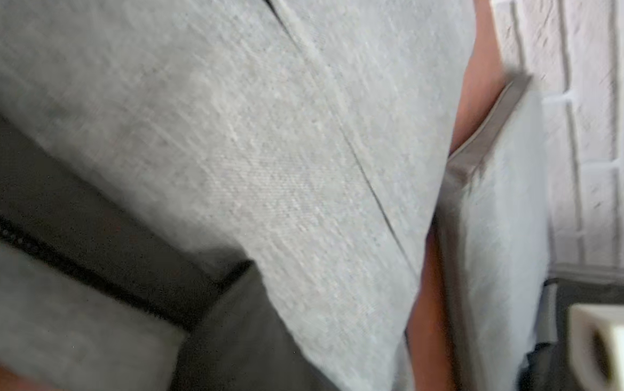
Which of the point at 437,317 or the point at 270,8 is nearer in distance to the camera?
the point at 270,8

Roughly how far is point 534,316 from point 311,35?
0.501 m

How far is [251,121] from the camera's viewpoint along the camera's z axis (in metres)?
0.102

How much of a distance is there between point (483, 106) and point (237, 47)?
44.5 centimetres

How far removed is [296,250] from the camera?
0.390 feet

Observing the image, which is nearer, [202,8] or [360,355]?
[202,8]

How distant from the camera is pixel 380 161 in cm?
16.9

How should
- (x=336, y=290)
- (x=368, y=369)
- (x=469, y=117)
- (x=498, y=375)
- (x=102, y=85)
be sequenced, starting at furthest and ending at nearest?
1. (x=469, y=117)
2. (x=498, y=375)
3. (x=368, y=369)
4. (x=336, y=290)
5. (x=102, y=85)

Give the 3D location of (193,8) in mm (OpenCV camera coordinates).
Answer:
(-31, -46, 88)

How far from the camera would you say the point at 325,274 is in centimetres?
13.2

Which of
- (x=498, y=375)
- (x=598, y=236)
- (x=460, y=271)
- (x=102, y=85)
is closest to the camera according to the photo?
(x=102, y=85)

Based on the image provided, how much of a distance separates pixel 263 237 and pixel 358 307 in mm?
62

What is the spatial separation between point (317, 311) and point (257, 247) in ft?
0.121

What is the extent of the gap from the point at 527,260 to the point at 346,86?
40.8 centimetres

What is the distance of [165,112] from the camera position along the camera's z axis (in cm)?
8.4

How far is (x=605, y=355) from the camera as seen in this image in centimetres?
16.5

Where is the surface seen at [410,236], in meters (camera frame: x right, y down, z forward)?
(0.046, 0.019, 0.196)

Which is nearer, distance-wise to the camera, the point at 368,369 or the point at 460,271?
the point at 368,369

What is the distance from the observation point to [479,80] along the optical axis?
462 mm

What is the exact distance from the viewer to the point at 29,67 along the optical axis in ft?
0.214

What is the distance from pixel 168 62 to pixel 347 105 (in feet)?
0.259

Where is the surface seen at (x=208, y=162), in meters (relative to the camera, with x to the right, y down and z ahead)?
(-0.028, -0.008, 0.092)

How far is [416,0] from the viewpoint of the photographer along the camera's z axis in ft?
0.669
